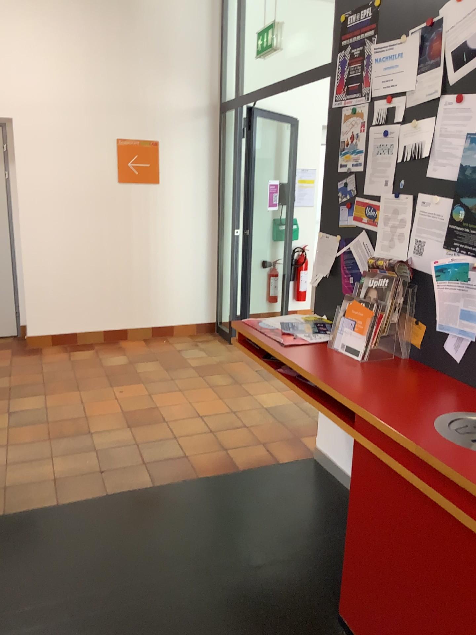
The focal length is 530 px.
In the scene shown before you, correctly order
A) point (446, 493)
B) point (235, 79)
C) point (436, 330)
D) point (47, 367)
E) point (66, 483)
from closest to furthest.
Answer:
point (446, 493)
point (436, 330)
point (66, 483)
point (47, 367)
point (235, 79)

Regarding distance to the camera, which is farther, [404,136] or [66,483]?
[66,483]

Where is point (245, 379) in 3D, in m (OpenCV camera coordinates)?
(0.07, 0.58, 4.40)

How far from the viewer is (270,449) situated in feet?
10.7

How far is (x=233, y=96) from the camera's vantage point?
492 cm

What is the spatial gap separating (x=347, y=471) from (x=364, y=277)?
1.17 metres

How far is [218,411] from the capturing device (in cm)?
377

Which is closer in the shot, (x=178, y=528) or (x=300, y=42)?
(x=178, y=528)

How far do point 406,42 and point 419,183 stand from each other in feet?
1.92

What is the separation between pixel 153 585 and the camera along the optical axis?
212cm

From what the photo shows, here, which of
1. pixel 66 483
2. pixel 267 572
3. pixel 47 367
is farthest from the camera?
pixel 47 367

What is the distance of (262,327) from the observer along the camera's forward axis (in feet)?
8.74

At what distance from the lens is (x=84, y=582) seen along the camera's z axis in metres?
2.12

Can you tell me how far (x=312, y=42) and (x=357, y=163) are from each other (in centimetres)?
148

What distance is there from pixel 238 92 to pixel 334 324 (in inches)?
123

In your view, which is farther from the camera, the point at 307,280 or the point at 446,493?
the point at 307,280

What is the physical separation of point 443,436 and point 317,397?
1.96 ft

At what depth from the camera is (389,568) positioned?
5.46ft

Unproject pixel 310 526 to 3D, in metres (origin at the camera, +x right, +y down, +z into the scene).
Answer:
(0.35, 1.03, 2.52)

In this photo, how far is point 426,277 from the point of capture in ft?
6.82

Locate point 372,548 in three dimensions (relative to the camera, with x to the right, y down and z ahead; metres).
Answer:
(0.45, 0.79, 1.75)

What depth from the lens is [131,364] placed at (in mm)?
4652

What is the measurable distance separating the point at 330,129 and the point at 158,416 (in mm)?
2173
